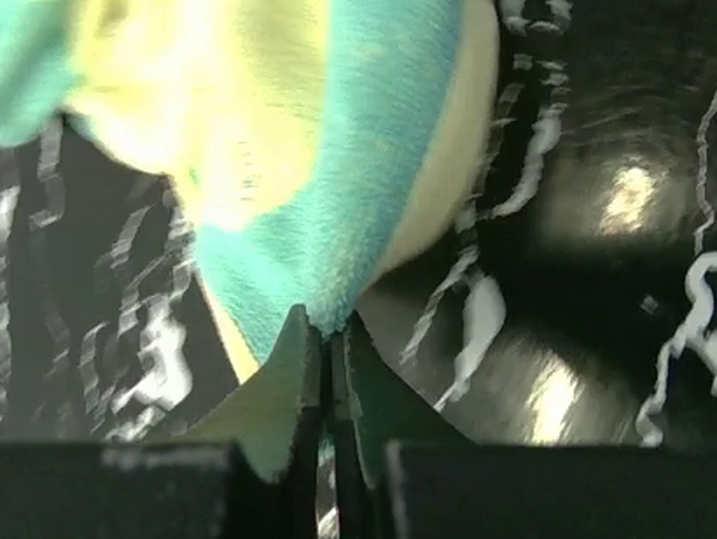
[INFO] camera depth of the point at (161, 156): 19.2 centimetres
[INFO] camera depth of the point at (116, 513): 3.2 centimetres
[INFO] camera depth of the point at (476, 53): 14.1 centimetres
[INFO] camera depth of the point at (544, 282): 15.4 centimetres
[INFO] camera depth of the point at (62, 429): 30.7 centimetres
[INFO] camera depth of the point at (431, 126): 13.6 centimetres
